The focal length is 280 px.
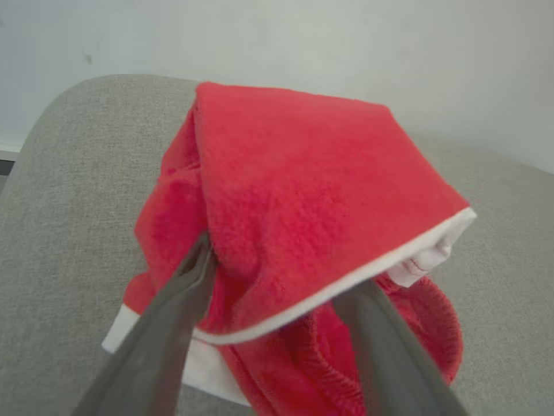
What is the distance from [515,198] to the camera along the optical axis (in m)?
0.271

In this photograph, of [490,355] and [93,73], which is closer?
[490,355]

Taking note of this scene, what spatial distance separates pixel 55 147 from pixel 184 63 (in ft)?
0.878

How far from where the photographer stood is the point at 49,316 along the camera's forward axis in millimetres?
111

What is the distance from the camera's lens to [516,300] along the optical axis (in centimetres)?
17.8

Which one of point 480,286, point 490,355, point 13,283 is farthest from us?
point 480,286

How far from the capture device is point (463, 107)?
18.68 inches

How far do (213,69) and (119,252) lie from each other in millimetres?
341

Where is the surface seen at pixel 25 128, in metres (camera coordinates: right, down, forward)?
(-0.388, -0.123, 0.435)

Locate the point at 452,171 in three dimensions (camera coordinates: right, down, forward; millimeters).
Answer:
(162, -34, 255)

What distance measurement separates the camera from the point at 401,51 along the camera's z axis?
0.397m

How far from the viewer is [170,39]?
14.25 inches

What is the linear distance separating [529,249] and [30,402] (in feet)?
1.076

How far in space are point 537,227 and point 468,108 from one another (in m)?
0.307

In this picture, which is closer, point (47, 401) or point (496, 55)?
point (47, 401)

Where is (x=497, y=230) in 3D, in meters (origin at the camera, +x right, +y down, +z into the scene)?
(0.180, 0.018, 0.220)

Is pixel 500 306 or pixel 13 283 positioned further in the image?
pixel 500 306

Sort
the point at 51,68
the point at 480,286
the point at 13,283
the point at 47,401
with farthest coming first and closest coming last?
the point at 51,68, the point at 480,286, the point at 13,283, the point at 47,401

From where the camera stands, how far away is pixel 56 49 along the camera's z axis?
0.358 metres

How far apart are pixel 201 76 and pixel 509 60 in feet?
1.487

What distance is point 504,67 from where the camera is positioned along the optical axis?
1.380 ft

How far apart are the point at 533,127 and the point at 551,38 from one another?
18.4 centimetres

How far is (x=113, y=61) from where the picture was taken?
37.6 centimetres
